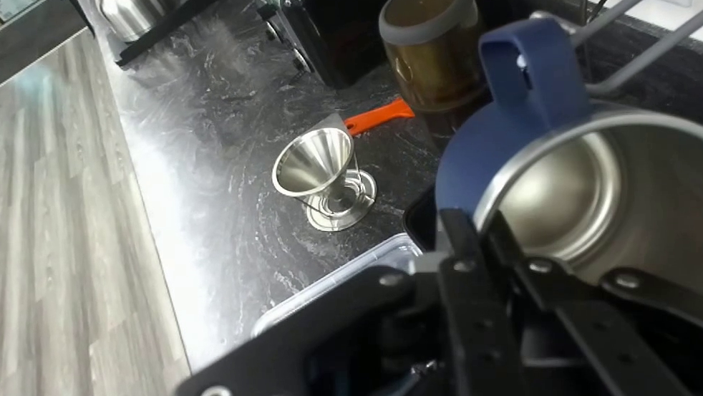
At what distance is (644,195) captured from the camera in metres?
0.194

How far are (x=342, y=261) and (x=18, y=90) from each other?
15.031ft

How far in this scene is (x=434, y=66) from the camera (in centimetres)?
50.8

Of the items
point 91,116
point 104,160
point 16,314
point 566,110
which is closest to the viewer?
point 566,110

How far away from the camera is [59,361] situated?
2116 mm

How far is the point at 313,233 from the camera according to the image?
666 mm

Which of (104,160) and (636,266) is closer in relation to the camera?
(636,266)

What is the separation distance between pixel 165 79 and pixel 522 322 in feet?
3.700

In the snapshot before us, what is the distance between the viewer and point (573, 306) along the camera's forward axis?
4.01 inches

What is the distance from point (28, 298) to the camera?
2459 millimetres

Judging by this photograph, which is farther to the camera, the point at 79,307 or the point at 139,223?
the point at 139,223

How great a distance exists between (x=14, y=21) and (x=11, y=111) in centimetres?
161.8

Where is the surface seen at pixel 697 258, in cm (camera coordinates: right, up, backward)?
(12.1, -2.1, -17.8)

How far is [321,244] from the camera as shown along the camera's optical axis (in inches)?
25.56

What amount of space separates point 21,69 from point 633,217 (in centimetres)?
536.2

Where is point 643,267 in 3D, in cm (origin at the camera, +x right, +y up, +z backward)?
(11.2, -2.7, -19.7)

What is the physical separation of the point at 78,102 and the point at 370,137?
3487 millimetres

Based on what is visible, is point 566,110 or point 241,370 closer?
point 241,370

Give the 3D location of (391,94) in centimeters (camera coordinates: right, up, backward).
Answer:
(5.9, 15.4, -76.9)

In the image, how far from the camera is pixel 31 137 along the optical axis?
360.2 centimetres

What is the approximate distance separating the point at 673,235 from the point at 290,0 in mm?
642

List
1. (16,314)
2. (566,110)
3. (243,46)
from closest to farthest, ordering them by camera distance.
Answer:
(566,110)
(243,46)
(16,314)

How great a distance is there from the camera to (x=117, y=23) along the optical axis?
4.177 ft
